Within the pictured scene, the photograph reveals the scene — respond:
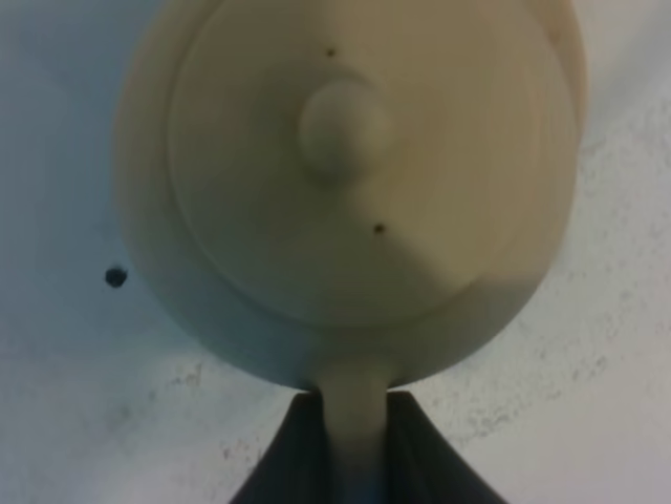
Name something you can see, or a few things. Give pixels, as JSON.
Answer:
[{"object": "brown teapot", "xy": [346, 201]}]

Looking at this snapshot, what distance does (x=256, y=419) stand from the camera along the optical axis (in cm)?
17.9

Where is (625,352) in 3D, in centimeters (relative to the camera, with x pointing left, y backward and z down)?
(-8.2, -18.1, 2.9)

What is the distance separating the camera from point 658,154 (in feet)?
0.579

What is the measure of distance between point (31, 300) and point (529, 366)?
0.138 metres

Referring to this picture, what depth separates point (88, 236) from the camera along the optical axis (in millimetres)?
172

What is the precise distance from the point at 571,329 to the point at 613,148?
51 millimetres

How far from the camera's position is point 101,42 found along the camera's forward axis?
167mm

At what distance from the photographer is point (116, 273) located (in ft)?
0.569

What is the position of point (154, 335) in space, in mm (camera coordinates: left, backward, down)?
(49, -176, 24)

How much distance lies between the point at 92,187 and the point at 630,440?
165 millimetres

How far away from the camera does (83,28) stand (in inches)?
6.57

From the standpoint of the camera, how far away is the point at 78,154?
170 millimetres

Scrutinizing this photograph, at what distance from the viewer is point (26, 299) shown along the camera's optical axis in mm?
174

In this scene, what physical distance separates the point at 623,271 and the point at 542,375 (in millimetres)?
36
